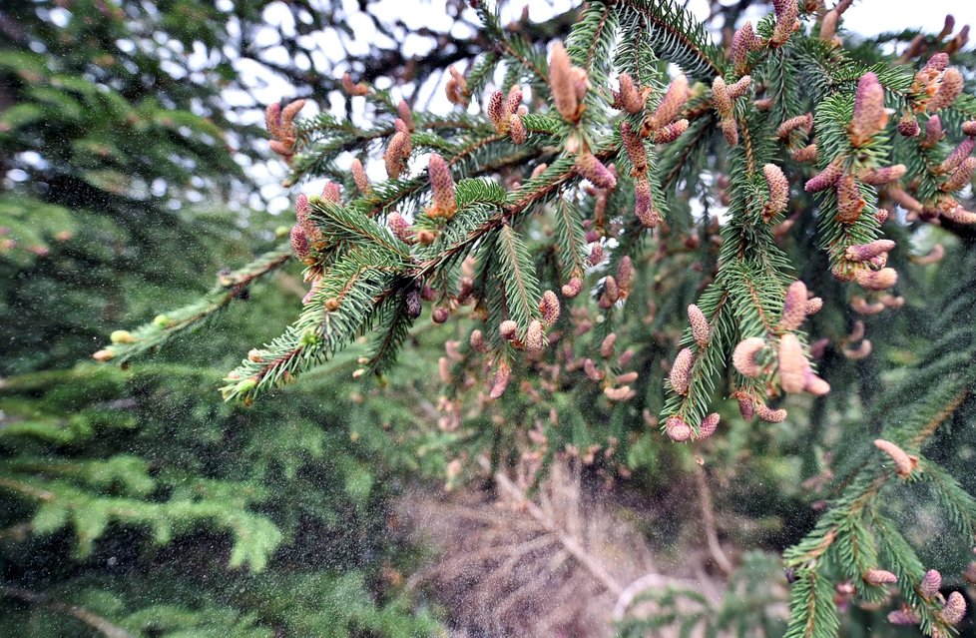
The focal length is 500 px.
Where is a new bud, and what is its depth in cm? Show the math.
Position in the image: (441, 188)
Edge pixels: (436, 153), (445, 217)
Span in the image = sqrt((445 - 436)**2 + (217 - 153)**2) = 65 px
Real span ~ 2.4 cm
Depth = focal length * real span / span in the image = 500 * 2.4 / 65 = 18.5 cm
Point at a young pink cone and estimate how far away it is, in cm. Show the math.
Position in the image: (564, 84)
Edge pixels: (556, 43), (572, 123)
Span in the image = sqrt((572 - 556)**2 + (123 - 43)**2) = 82 px
Real span ~ 2.3 cm
Depth = focal length * real span / span in the image = 500 * 2.3 / 82 = 14.0 cm
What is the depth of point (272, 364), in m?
0.177
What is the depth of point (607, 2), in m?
0.207
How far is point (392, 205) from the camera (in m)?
0.262
